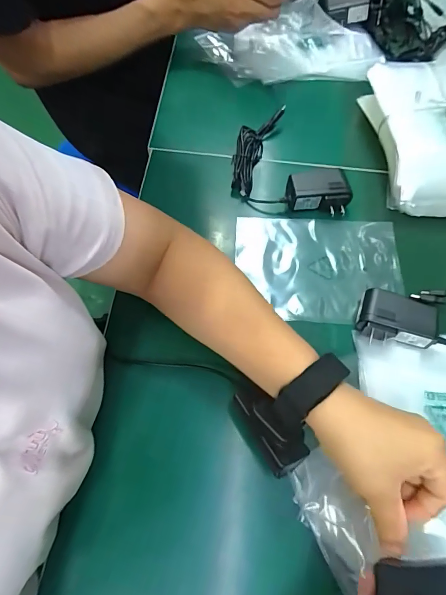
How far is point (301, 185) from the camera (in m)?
0.447
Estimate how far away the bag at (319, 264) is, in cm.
41.5
